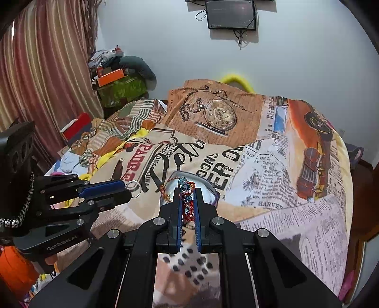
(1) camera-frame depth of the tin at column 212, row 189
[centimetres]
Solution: 25.7 cm.
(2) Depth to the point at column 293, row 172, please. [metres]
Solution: 0.283 m.
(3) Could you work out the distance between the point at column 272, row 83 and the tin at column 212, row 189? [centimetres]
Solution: 123.0 cm.
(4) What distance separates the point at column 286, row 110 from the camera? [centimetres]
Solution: 50.8 cm.
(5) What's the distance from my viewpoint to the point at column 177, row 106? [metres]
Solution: 0.532 m.
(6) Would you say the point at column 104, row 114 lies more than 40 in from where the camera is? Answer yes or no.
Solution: Yes.
